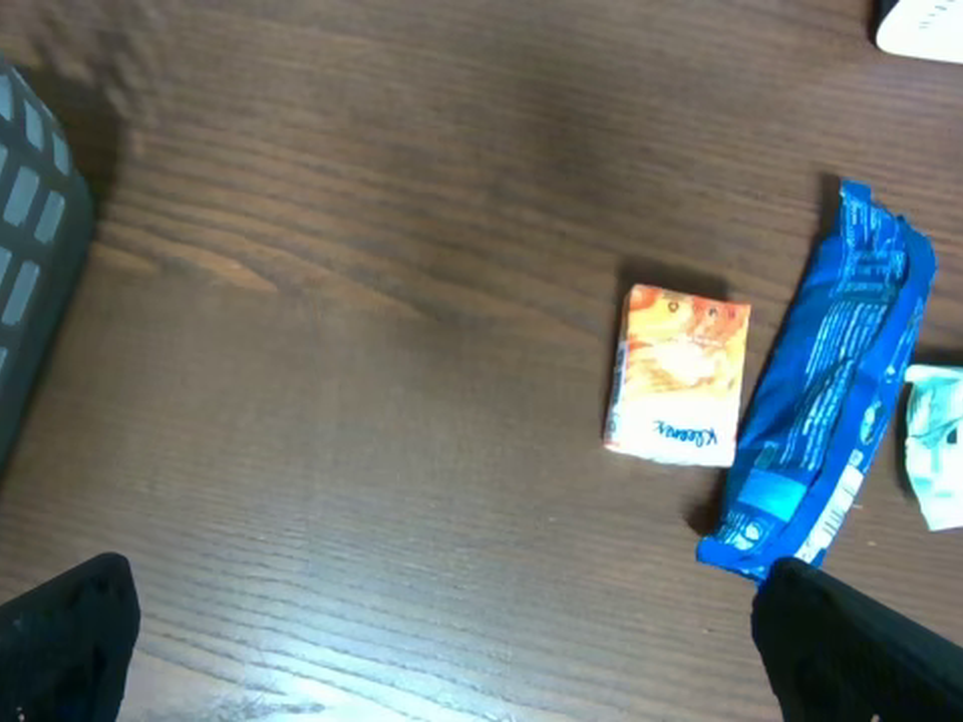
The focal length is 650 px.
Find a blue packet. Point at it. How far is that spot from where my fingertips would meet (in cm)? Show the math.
Where the fingertips would meet: pixel (436, 594), depth ≈ 9.5 cm
Blue packet: pixel (827, 392), depth ≈ 28.5 cm
Forward = object depth - fingertip depth = 28.5 - 9.5 = 19.0 cm
Right of the fingertips ≈ 17.0 cm
Down from the fingertips ≈ -2.1 cm
Total distance = sqrt(forward^2 + right^2 + down^2) = sqrt(19.0^2 + 17.0^2 + (-2.1)^2) = 25.6 cm
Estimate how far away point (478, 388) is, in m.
0.317
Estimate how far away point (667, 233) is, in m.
0.328
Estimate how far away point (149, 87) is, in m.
0.342
